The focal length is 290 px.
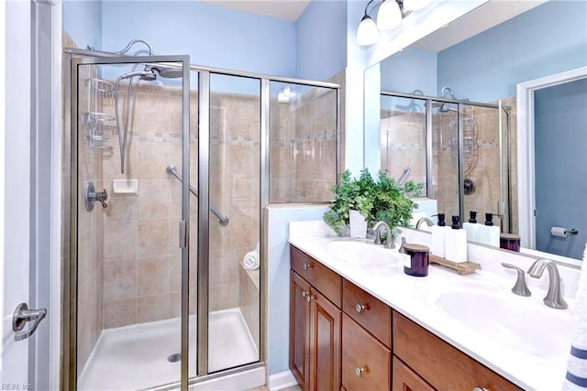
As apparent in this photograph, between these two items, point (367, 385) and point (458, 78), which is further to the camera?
point (458, 78)

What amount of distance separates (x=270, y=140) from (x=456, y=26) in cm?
116

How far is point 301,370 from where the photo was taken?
5.31 ft

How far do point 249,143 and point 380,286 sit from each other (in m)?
1.28

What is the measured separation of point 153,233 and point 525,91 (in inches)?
73.8

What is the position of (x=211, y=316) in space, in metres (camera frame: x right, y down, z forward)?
(-0.51, 0.76, 1.80)

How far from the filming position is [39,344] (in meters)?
1.22

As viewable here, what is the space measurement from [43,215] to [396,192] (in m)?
1.71

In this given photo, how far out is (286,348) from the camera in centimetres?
179

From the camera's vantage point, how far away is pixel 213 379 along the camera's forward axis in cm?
169

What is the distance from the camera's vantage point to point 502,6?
3.78 feet

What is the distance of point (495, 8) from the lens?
3.84 feet

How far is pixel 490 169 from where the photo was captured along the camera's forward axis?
4.01 feet

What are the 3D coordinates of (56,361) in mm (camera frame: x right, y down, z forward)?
(-1088, 762, 1320)

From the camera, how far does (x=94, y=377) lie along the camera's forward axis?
5.16ft

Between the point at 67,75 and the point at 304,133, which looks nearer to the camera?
the point at 67,75

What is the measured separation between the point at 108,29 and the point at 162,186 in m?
1.48

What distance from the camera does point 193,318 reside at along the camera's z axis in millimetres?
1710

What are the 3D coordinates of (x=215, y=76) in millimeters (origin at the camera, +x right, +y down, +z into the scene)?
(-466, -717, 1731)

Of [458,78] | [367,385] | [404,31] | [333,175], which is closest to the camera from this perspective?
[367,385]

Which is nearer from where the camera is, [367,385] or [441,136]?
[367,385]

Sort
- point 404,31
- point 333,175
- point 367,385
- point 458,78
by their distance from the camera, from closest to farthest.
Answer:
point 367,385 → point 458,78 → point 404,31 → point 333,175

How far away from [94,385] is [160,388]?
352 mm
